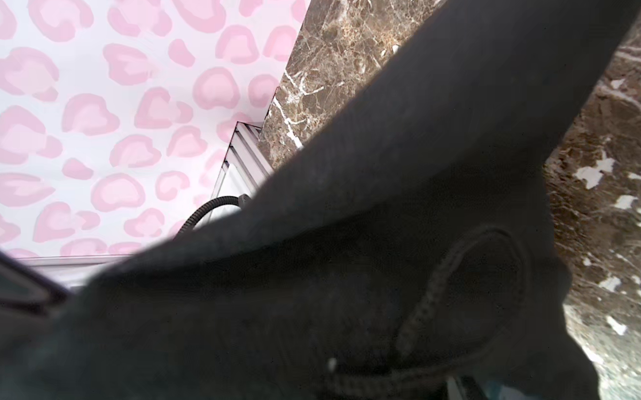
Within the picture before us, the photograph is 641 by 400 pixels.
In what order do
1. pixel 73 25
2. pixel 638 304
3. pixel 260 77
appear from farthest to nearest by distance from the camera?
pixel 260 77 → pixel 73 25 → pixel 638 304

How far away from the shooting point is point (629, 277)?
172 millimetres

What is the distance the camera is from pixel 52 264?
1.933ft

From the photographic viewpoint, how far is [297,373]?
0.063m

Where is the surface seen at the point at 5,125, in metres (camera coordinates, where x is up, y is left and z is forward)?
(0.089, 0.392, 0.475)

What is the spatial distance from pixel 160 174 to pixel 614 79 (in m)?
0.615

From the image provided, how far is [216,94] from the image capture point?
0.564 metres

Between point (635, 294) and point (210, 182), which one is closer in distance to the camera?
point (635, 294)

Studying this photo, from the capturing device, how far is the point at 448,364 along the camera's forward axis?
76 mm

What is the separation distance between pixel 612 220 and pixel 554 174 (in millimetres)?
43

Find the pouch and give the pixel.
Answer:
(410, 202)

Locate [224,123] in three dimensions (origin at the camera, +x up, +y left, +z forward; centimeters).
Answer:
(12.6, 16.2, 59.7)

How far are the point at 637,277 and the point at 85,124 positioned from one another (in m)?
0.632

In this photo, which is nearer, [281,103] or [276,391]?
[276,391]

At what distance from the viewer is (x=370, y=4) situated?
0.366 meters

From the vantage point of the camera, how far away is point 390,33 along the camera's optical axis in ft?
1.111

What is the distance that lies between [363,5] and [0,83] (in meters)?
0.444

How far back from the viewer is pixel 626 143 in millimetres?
177
